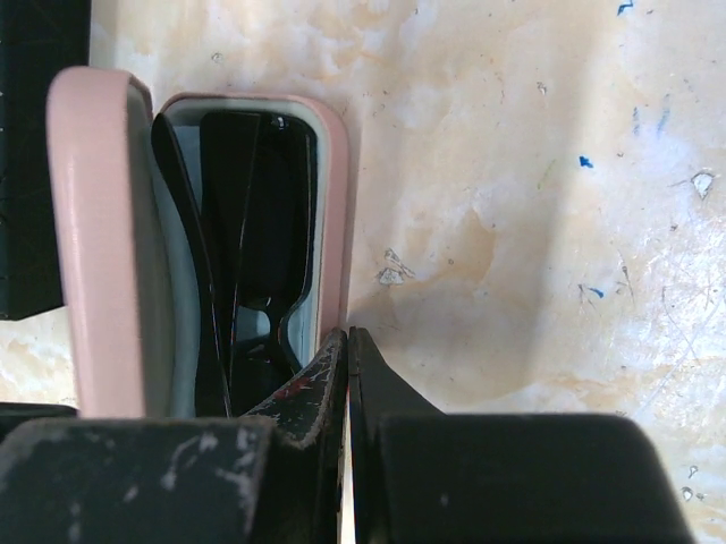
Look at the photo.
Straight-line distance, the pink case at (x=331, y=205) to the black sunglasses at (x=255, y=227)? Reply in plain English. Roughly 1.0 inches.
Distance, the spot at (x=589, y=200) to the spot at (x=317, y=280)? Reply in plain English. ~3.3 inches
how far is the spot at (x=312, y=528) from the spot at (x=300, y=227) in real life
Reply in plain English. It comes to 3.8 inches.
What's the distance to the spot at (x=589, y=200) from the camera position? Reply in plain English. I'd estimate 4.5 inches.
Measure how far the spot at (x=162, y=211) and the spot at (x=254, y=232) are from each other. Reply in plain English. Looks like 1.1 inches.
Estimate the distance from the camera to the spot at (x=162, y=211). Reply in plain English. It's roughly 5.4 inches from the lens.
